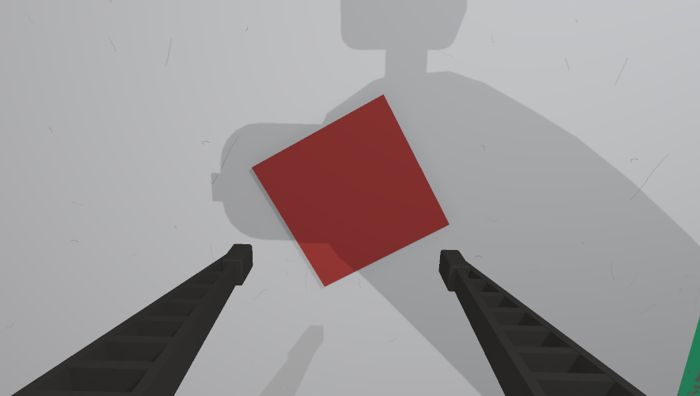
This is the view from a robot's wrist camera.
1. Estimate depth: the tile seen at 352,192. I need it in mm. No need to be exact. Leave out the unit.
253
2. I'd like the distance from the camera to the spot at 33,65. I need it in mm. No need to be exact. Leave out the unit.
238
3. How far would I have to move to get from the tile seen at 352,192 to the spot at 522,196 in a straight line, in mm? No need to be exact. Leave out the unit.
109
4. Please tell me the depth of the spot at 522,196 as seen from the camera. I need it in mm. No need to be exact. Leave out the unit.
257
